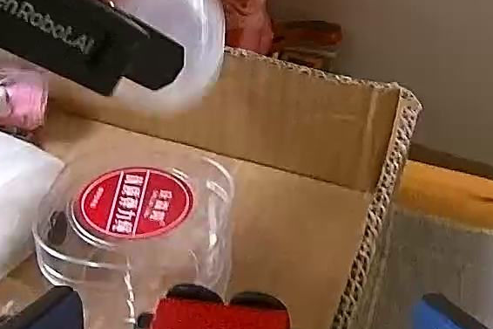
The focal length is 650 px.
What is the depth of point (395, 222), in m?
0.317
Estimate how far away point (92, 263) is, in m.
0.222
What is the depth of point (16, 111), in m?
0.326
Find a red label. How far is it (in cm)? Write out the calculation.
Pixel: (133, 203)
Opposite edges: (74, 203), (193, 203)
Apparent size = 193 - 74 = 119 px
Actual size ≈ 4.6 cm
Depth = focal length · actual size / apparent size = 650 · 4.6 / 119 = 25.1 cm
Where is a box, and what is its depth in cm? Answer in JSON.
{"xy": [313, 147], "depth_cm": 31.3}
